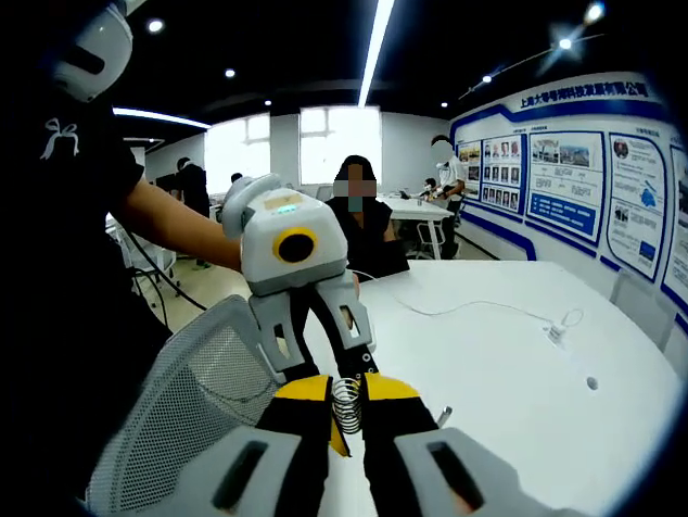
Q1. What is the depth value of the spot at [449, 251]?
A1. 2.464 m

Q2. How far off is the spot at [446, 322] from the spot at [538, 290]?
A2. 0.450 m

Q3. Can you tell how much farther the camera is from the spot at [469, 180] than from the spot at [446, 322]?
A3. 3.059 m

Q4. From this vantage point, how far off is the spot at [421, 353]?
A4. 0.383 m

